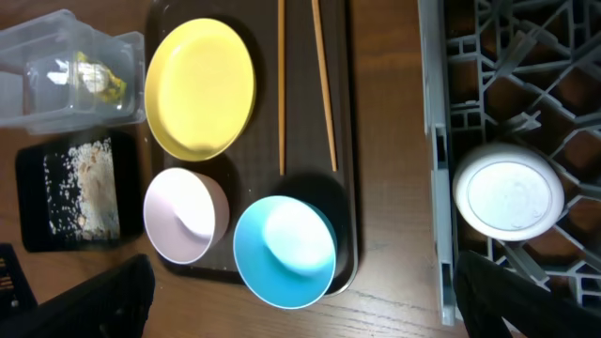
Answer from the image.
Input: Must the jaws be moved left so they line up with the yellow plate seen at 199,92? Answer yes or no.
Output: Yes
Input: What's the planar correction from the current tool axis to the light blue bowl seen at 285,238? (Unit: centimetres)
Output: 1.7 left; 15.7 down
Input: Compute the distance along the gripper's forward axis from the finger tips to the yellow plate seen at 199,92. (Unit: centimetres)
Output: 34.4
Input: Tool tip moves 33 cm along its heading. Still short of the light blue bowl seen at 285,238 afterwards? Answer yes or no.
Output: No
